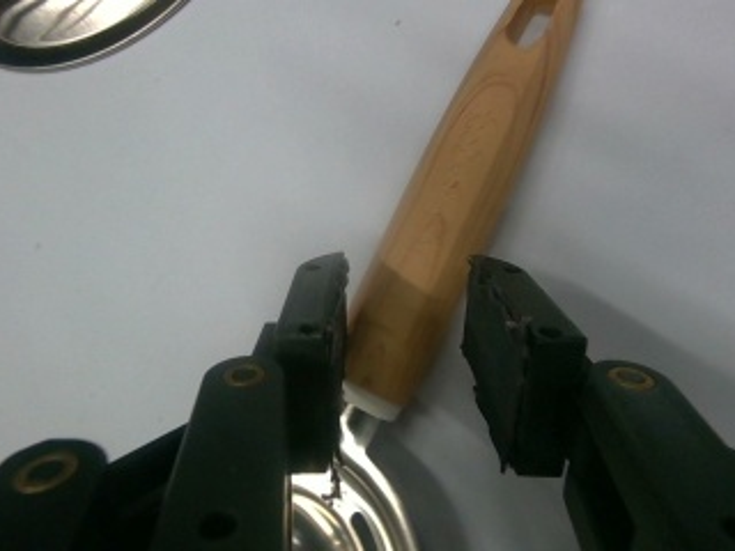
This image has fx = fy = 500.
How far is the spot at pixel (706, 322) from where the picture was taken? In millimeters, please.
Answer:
113 mm.
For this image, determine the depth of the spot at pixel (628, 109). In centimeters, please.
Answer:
12.8 cm.
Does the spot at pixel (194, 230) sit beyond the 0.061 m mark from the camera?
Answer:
Yes.
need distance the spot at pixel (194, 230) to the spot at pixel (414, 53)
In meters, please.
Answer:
0.083 m.
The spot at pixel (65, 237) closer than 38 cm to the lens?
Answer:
Yes.
